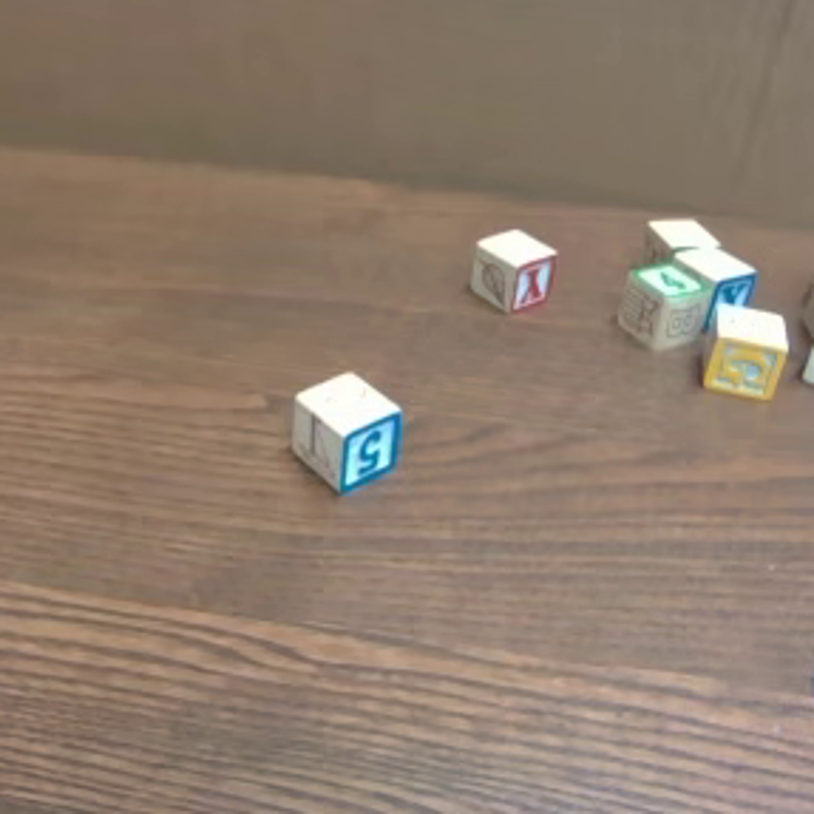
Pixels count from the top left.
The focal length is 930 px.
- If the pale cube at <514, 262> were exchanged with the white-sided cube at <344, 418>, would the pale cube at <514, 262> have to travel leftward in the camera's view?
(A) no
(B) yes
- B
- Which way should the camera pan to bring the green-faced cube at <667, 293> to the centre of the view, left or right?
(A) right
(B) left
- A
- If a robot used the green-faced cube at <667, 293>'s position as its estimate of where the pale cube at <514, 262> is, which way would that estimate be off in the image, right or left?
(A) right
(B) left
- A
